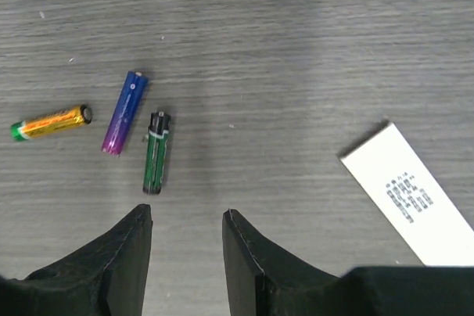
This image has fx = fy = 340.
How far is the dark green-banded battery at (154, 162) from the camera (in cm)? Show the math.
Real size ≈ 4.3 cm
Edges: (150, 194), (161, 112)
Size in the image = sqrt((161 - 150)^2 + (194 - 112)^2) = 83 px
Distance from the camera = focal length * real size / size in the image = 340 * 4.3 / 83 = 17.6 cm
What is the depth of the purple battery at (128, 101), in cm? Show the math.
Real size ≈ 4.3 cm
Edges: (109, 153), (139, 73)
Size in the image = sqrt((139 - 109)^2 + (153 - 73)^2) = 85 px
Distance from the camera = focal length * real size / size in the image = 340 * 4.3 / 85 = 17.2 cm
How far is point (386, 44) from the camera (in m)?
0.153
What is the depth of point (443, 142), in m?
0.163
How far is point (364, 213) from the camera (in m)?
0.179
